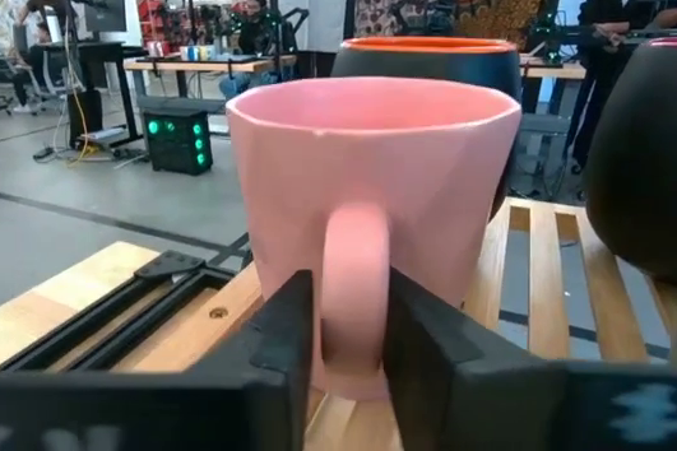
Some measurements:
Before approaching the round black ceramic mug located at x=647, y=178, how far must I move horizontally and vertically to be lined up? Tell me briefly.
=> Shift it 13.5 centimetres right and 1.2 centimetres up.
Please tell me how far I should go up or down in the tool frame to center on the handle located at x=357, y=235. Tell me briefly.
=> The handle is 2.2 centimetres up.
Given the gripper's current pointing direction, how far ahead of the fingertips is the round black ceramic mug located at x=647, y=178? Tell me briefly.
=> Close to 7.0 centimetres.
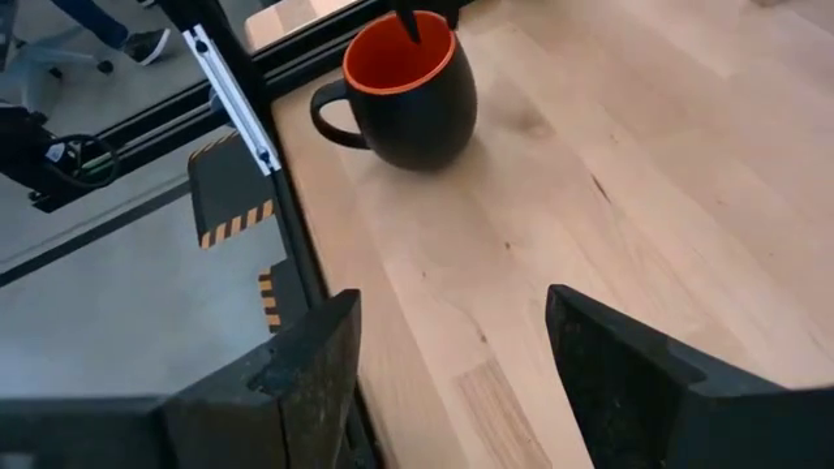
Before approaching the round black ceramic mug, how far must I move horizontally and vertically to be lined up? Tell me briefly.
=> Shift it 1.8 centimetres left and 2.7 centimetres up.
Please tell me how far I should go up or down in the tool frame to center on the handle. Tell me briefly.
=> The handle is 4.5 centimetres up.
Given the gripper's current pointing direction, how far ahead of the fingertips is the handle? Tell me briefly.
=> Close to 25.1 centimetres.
